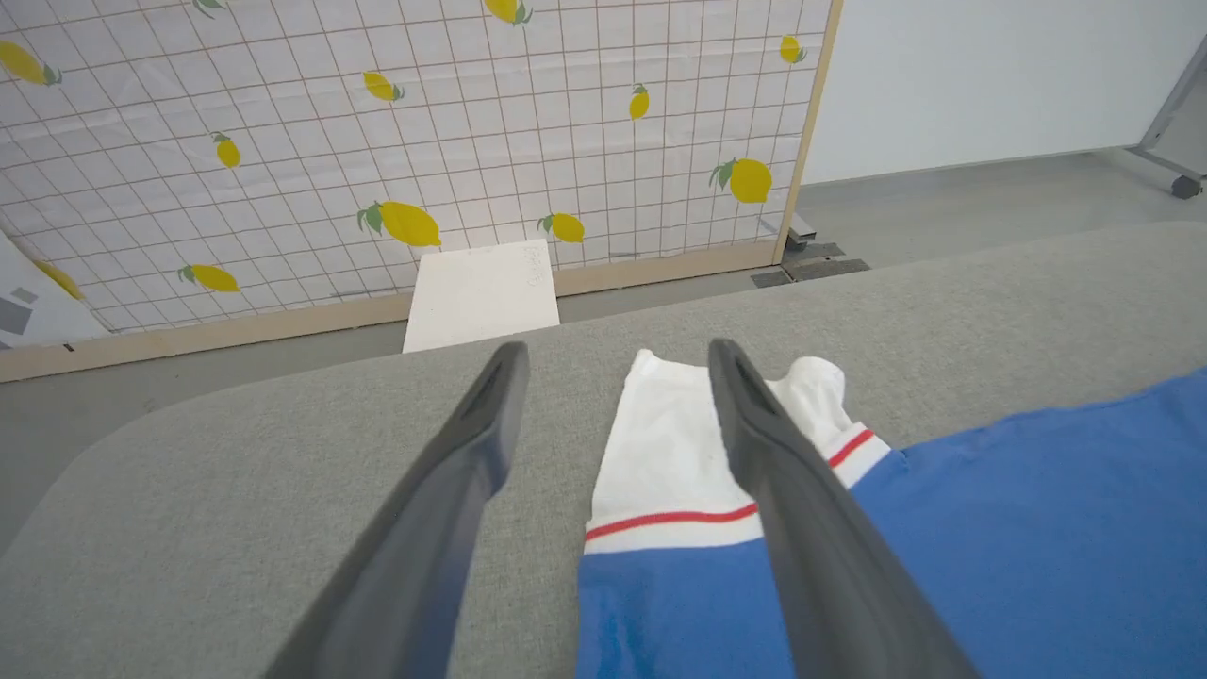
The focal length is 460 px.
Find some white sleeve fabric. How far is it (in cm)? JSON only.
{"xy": [668, 501], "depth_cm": 22.7}
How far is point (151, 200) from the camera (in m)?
0.650
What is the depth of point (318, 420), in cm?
29.1
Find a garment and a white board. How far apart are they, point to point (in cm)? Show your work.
Garment: pixel (1037, 512), depth ≈ 21.0 cm
White board: pixel (484, 286), depth ≈ 73.3 cm
Offset across the image ≈ 42.4 cm
Depth offset = 73.3 − 21.0 = 52.3 cm
Straight-line distance = √(offset across the image² + depth offset²) = √(42.4² + 52.3²) = 67.3 cm
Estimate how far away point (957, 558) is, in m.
0.198
